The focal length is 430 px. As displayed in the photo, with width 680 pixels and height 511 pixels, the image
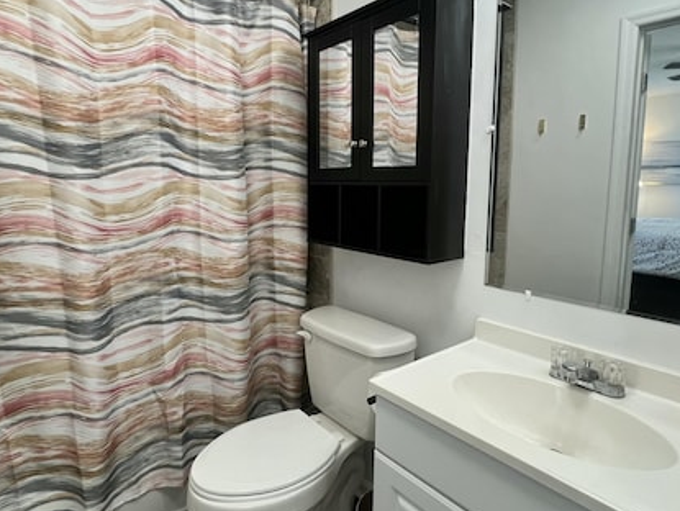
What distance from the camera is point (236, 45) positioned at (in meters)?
1.45

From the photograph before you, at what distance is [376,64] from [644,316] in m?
0.99

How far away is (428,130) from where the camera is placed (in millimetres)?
1229

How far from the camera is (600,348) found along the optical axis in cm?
114

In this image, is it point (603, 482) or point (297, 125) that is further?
point (297, 125)

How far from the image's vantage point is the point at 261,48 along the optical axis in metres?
1.51

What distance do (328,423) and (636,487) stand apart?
96 cm

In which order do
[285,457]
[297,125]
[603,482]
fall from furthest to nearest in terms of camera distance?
[297,125]
[285,457]
[603,482]

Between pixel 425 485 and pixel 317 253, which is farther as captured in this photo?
pixel 317 253

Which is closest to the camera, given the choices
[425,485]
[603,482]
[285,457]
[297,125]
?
[603,482]

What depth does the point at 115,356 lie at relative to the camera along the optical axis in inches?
52.8

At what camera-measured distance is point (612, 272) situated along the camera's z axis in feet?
3.62

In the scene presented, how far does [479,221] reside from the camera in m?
1.33

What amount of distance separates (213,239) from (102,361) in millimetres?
528

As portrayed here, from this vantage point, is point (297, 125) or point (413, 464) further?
point (297, 125)

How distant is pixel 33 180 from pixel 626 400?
62.6 inches

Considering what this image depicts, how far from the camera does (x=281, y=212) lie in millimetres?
1653

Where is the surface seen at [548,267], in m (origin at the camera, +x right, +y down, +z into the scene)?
(0.55, 0.03, 1.22)

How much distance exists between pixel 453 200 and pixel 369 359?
56 cm

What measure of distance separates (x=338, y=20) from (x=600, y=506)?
1442 millimetres

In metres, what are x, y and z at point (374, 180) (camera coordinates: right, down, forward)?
(0.10, -0.25, 1.41)

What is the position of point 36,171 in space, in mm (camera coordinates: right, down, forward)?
(-858, -240, 1115)

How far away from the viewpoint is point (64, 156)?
1163 millimetres
